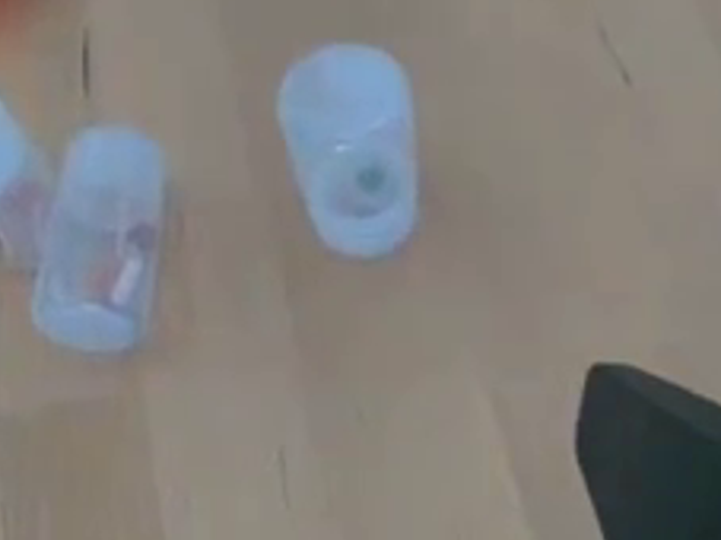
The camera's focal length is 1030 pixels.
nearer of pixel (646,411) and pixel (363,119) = Pixel (646,411).
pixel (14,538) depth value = 27.9 cm.
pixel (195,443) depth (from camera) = 28.6 cm.
